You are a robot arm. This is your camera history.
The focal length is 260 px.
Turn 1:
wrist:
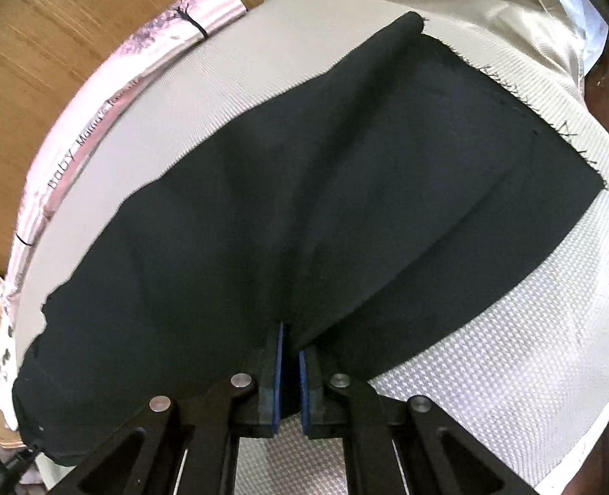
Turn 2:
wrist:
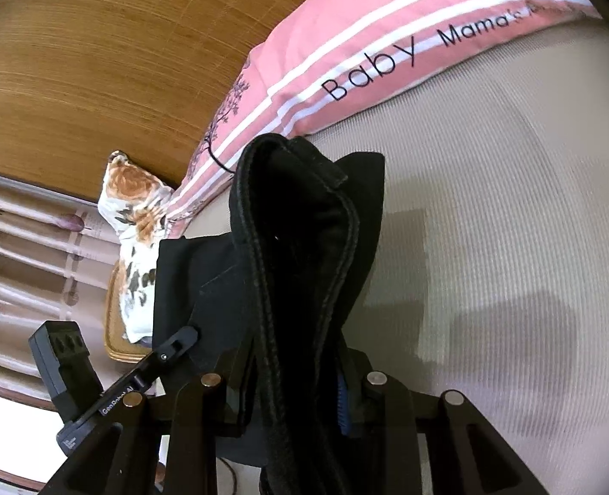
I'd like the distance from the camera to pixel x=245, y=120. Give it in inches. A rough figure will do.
10 in
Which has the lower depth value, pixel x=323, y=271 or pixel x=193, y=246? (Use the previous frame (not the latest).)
Pixel x=323, y=271
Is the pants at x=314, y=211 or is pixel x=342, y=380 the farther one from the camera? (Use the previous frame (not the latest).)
The pants at x=314, y=211
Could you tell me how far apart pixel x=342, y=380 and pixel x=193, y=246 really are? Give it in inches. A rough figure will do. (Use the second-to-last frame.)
5 in
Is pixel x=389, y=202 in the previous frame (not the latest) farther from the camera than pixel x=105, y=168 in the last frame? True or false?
False
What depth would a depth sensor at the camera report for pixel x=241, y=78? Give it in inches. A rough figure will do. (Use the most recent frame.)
10 in
